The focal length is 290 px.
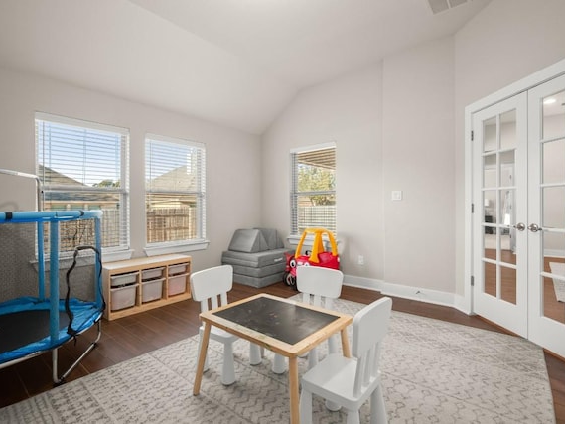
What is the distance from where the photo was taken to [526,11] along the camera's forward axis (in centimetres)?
245

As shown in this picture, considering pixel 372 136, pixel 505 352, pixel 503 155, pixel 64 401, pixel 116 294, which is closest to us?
pixel 64 401

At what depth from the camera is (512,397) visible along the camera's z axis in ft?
5.77

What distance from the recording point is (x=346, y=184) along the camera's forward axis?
4.44 metres

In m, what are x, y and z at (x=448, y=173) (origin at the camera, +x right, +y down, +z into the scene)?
(2.00, -0.47, 3.41)

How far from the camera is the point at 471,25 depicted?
3.08 metres

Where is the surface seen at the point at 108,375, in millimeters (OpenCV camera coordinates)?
(-1255, 1187, 2127)

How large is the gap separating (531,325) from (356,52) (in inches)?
141

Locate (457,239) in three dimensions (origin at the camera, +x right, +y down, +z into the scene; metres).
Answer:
(2.07, 0.33, 3.35)

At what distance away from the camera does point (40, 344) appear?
1993mm

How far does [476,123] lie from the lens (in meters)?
3.06

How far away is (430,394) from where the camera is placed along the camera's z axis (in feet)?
5.96

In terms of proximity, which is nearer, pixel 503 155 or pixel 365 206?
pixel 503 155

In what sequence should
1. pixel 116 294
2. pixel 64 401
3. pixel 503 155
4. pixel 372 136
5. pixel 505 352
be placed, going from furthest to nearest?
1. pixel 372 136
2. pixel 116 294
3. pixel 503 155
4. pixel 505 352
5. pixel 64 401

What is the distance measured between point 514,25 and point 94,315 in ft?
14.8

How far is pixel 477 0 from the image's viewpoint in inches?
111

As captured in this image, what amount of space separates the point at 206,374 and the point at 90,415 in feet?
2.27

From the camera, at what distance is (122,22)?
9.73 feet

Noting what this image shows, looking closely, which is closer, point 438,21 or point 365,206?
point 438,21

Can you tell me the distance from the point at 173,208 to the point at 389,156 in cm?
324

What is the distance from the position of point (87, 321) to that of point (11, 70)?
2.65 meters

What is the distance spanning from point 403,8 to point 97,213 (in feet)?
11.8

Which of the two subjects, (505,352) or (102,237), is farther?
(102,237)
